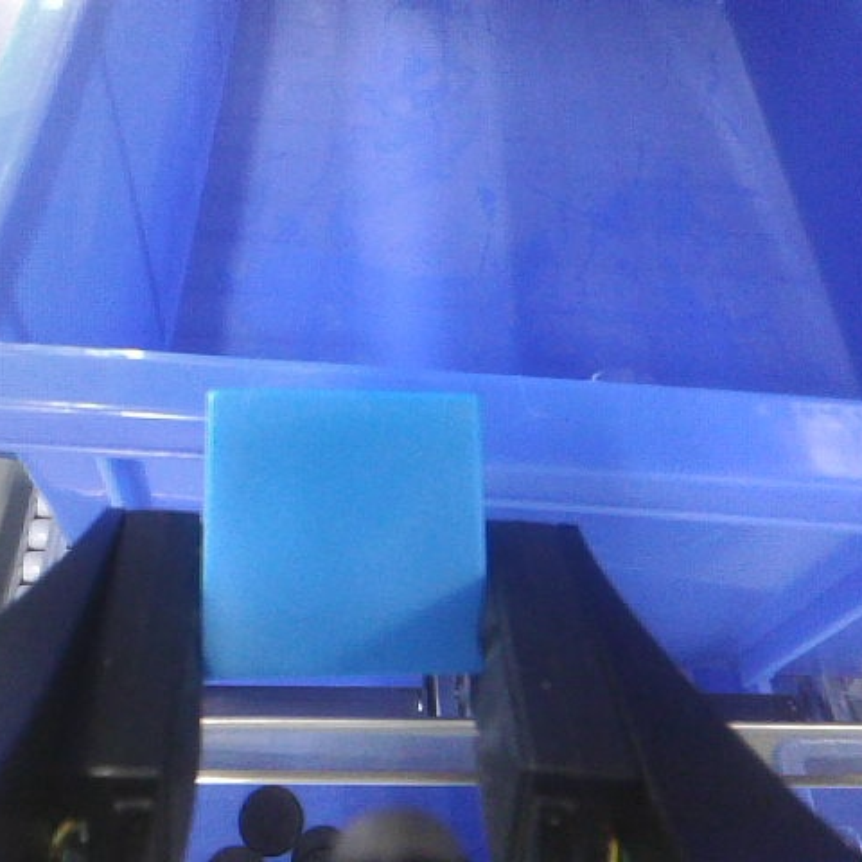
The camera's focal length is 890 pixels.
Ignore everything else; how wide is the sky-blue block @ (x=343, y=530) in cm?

approx. 3.3 centimetres

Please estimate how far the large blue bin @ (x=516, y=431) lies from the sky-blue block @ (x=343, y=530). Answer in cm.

approx. 8.2 centimetres

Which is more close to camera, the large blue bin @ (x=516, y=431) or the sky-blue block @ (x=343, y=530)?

the sky-blue block

